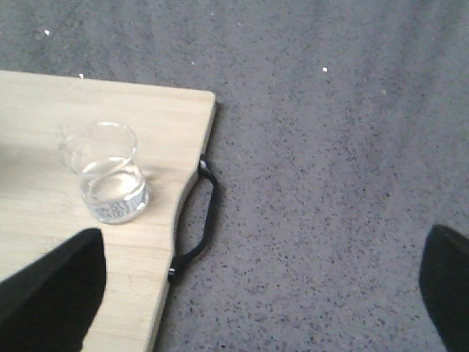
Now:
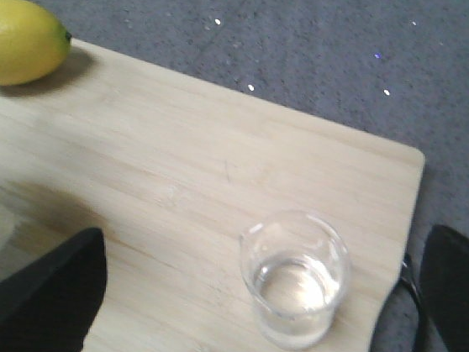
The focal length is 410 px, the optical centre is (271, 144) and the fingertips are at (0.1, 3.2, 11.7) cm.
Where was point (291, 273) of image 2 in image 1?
[113, 178]
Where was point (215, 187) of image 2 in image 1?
[53, 143]
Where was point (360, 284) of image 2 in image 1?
[170, 177]
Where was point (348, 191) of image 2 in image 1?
[159, 125]
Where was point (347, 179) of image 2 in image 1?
[158, 118]
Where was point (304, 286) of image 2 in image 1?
[124, 183]
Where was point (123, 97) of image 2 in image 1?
out of view
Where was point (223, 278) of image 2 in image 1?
[65, 197]
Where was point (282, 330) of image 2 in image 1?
[109, 211]
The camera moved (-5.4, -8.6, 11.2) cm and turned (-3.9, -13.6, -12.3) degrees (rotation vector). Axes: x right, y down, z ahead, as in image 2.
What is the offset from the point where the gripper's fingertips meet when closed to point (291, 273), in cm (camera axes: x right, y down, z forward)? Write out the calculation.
In image 1: (113, 178)
Lens distortion: small
Without the rotation = (113, 178) rotated by (3.9, 13.6, 12.3) degrees = (216, 127)
Parallax in y = 127 - 273 = -146 px
Pixels from centre = 127 - 144 = -17 px
Depth = (focal length * move down - pixels from centre * move ahead) / parallax = (410 * (-8.6) - (-17) * 11.2) / (-146) = (-3526 - (-190.4)) / (-146) = -3335.6 / (-146) = 22.8 cm
Right of the camera = (x - centre x) * depth / focal length = (291 - 271) * 22.8 / 410 = 1.1 cm
Down from the camera = (y - centre y) * depth / focal length = (273 - 144) * 22.8 / 410 = 7.2 cm
Offset = (right, down, depth) - fingertips = (1.1, 7.2, 22.8) - (0.1, 3.2, 11.7) = (1.0, 4.0, 11.1) cm
Would closing now pinch that exact spot? no
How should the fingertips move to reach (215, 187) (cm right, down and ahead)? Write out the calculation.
In image 1: (53, 143)
Lens distortion: small
Without the rotation = (53, 143) rotated by (3.9, 13.6, 12.3) degrees = (172, 84)
Parallax in y = 84 - 187 = -103 px
Pixels from centre = 84 - 144 = -60 px
Depth = (focal length * move down - pixels from centre * move ahead) / parallax = (410 * (-8.6) - (-60) * 11.2) / (-103) = (-3526 - (-672)) / (-103) = -2854 / (-103) = 27.7 cm
Right of the camera = (x - centre x) * depth / focal length = (215 - 271) * 27.7 / 410 = -3.8 cm
Down from the camera = (y - centre y) * depth / focal length = (187 - 144) * 27.7 / 410 = 2.9 cm
Offset = (right, down, depth) - fingertips = (-3.8, 2.9, 27.7) - (0.1, 3.2, 11.7) = (-3.9, -0.3, 16.0) cm
Would closing now pinch that exact spot? no
